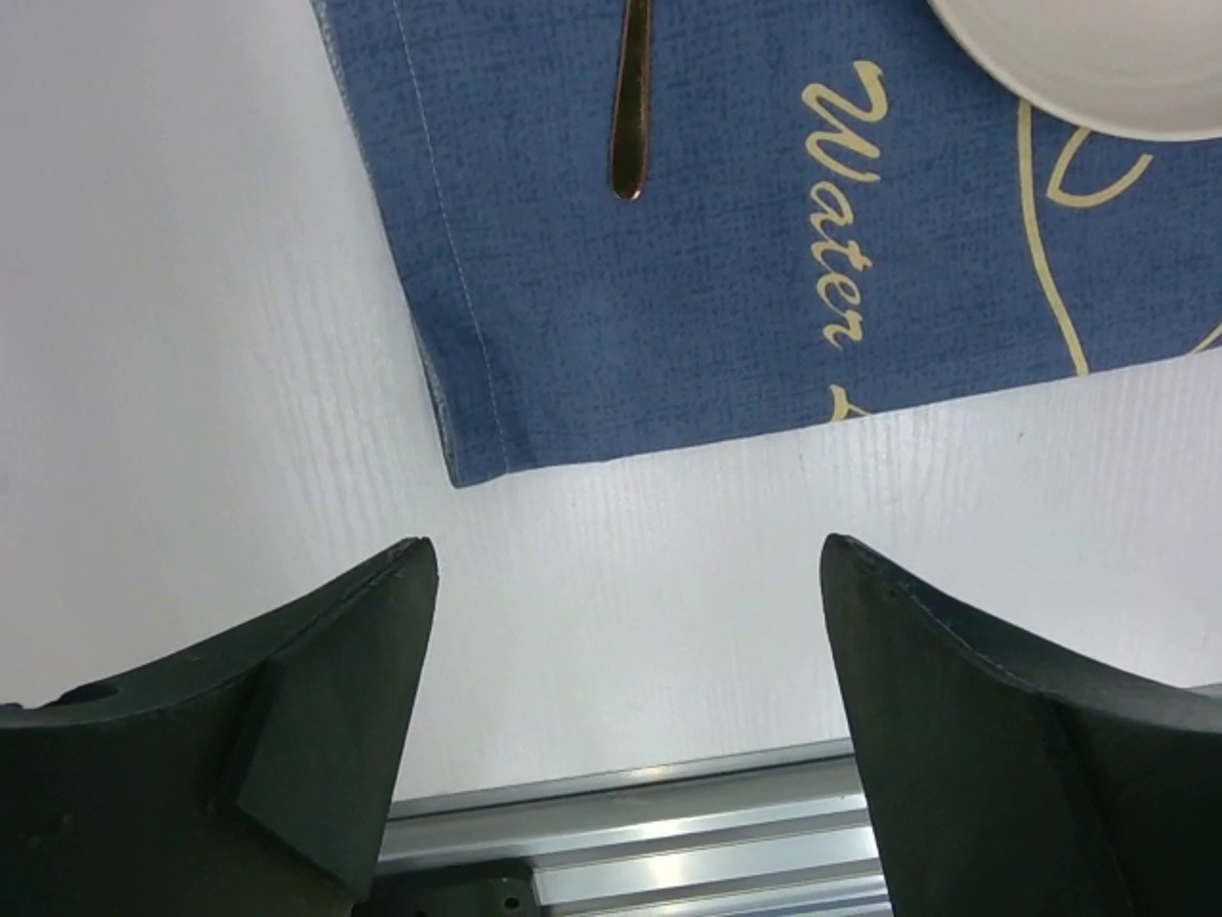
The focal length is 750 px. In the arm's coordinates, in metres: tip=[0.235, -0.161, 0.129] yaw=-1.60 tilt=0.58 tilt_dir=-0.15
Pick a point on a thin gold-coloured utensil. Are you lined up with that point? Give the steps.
Thin gold-coloured utensil: pixel (631, 128)
Spot straight below the gripper: (603, 420)
Offset right in the picture ≈ 0.010 m
Offset up in the picture ≈ 0.092 m
Picture right, in the arm's axes = (cos(yaw), sin(yaw)) = (cos(-1.60), sin(-1.60)) = (-0.029, -1.000)
Picture up, in the arm's axes = (-sin(yaw), cos(yaw)) = (1.000, -0.029)
Move = offset right × picture right + offset up × picture up = 0.010 × (-0.029, -1.000) + 0.092 × (1.000, -0.029) = (0.092, -0.013) m
Target = tip + move = (0.235, -0.161) + (0.092, -0.013) = (0.327, -0.174) m
Distance to move = √(0.092² + (-0.013)²) = 0.093 m
Lined up (within 0.02 m)? 0.093 ≥ 0.02, so no
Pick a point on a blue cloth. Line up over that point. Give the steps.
Blue cloth: pixel (863, 234)
Spot straight below the gripper: (603, 420)
Offset right in the picture ≈ 0.086 m
Offset up in the picture ≈ 0.062 m
Picture right, in the arm's axes = (cos(yaw), sin(yaw)) = (cos(-1.60), sin(-1.60)) = (-0.029, -1.000)
Picture up, in the arm's axes = (-sin(yaw), cos(yaw)) = (1.000, -0.029)
Move = offset right × picture right + offset up × picture up = 0.086 × (-0.029, -1.000) + 0.062 × (1.000, -0.029) = (0.060, -0.088) m
Target = tip + move = (0.235, -0.161) + (0.060, -0.088) = (0.295, -0.249) m
Distance to move = √(0.060² + (-0.088)²) = 0.107 m
Lined up to begin with (within 0.02 m)? 0.107 ≥ 0.02, so no
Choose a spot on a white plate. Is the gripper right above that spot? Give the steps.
White plate: pixel (1131, 67)
Spot straight below the gripper: (603, 420)
Offset right in the picture ≈ 0.158 m
Offset up in the picture ≈ 0.109 m
Picture right, in the arm's axes = (cos(yaw), sin(yaw)) = (cos(-1.60), sin(-1.60)) = (-0.029, -1.000)
Picture up, in the arm's axes = (-sin(yaw), cos(yaw)) = (1.000, -0.029)
Move = offset right × picture right + offset up × picture up = 0.158 × (-0.029, -1.000) + 0.109 × (1.000, -0.029) = (0.104, -0.161) m
Target = tip + move = (0.235, -0.161) + (0.104, -0.161) = (0.339, -0.322) m
Distance to move = √(0.104² + (-0.161)²) = 0.192 m
Lined up (within 0.02 m)? 0.192 ≥ 0.02, so no
